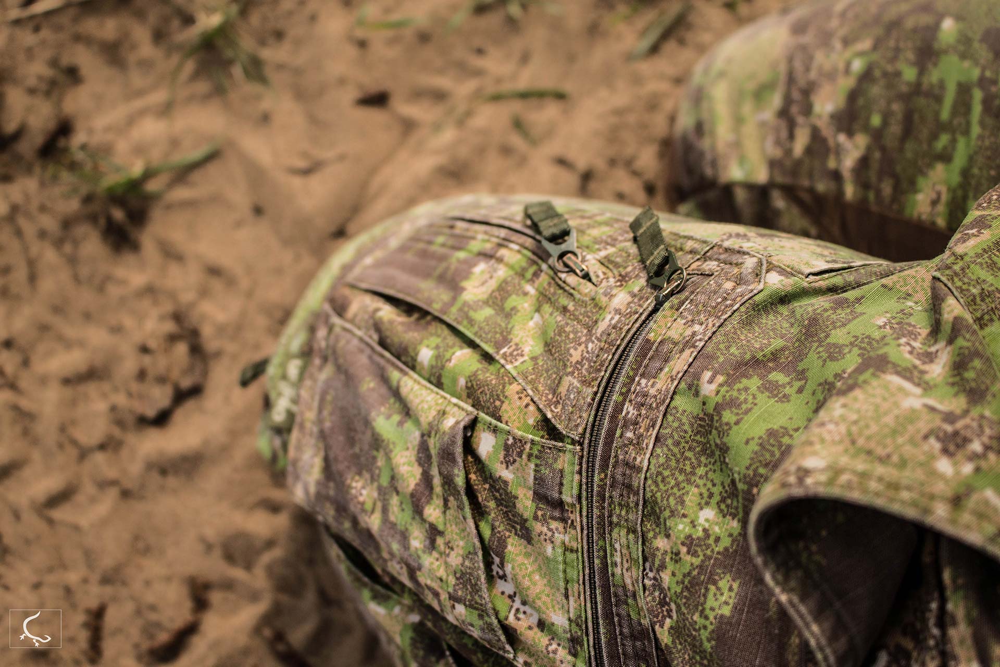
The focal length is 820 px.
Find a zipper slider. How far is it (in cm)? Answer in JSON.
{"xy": [657, 256], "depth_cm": 34.7}
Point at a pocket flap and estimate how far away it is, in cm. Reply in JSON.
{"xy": [516, 310], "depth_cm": 37.0}
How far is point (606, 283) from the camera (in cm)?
35.6
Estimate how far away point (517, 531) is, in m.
0.338
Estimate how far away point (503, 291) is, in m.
0.379
